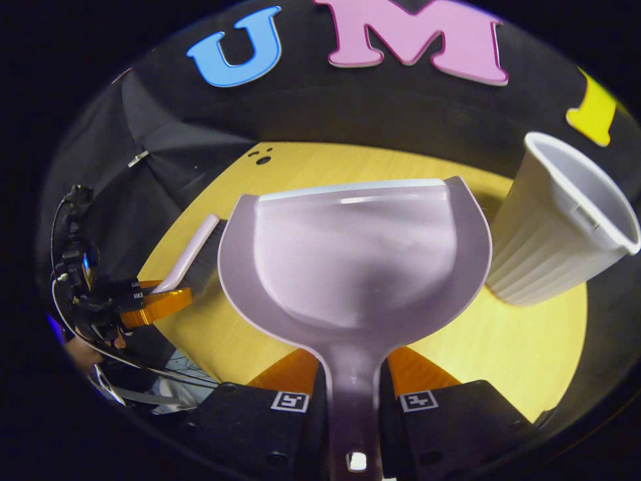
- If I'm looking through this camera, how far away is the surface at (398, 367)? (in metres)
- It's about 0.087 metres away.
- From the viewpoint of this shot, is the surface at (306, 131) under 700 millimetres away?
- yes
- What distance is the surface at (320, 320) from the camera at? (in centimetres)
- The depth is 14.8 centimetres.
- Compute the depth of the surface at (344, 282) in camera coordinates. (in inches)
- About 6.3 inches.
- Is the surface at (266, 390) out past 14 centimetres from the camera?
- no
